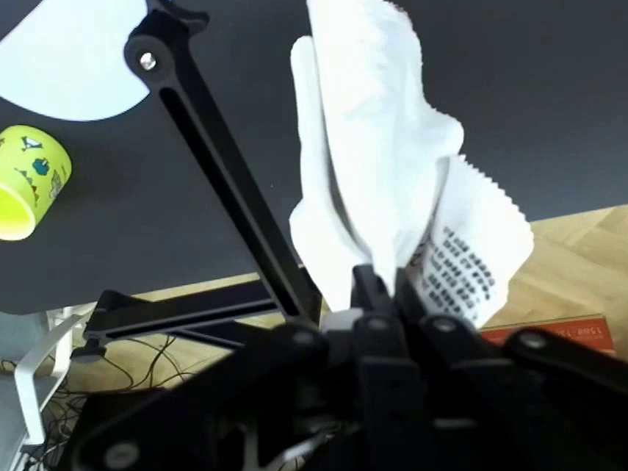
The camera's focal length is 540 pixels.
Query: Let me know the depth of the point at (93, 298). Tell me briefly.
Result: I'd say 0.793 m.
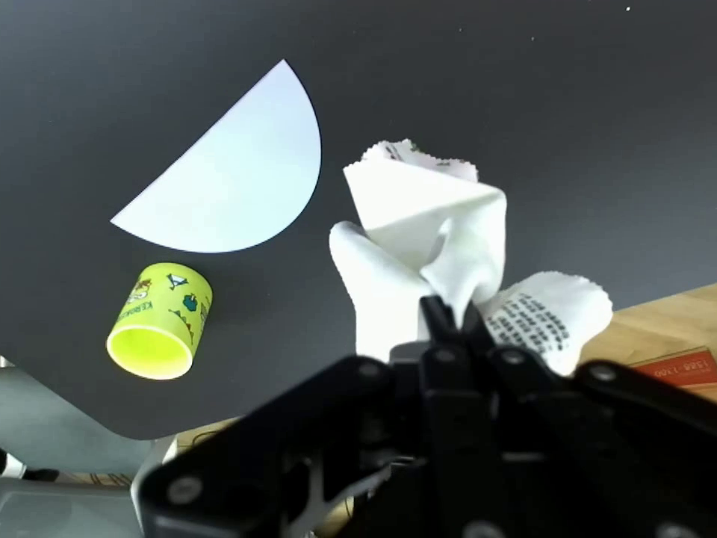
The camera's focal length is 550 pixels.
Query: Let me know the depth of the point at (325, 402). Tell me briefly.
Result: I'd say 0.108 m.
